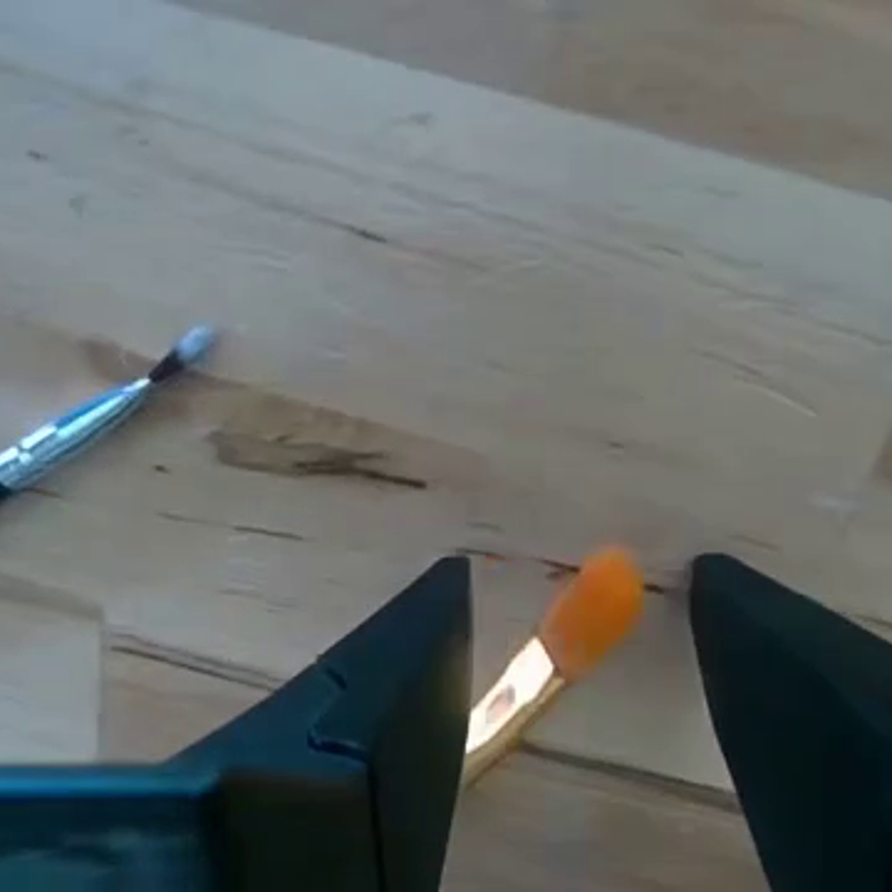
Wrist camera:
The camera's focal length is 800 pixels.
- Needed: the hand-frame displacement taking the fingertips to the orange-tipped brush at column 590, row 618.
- 0.0 in to the left; 0.3 in down; 0.1 in forward
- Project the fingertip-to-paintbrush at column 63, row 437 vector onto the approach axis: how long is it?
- 0.5 in
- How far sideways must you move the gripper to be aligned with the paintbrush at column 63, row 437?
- 3.0 in to the left
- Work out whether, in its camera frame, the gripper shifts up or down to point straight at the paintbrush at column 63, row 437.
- up
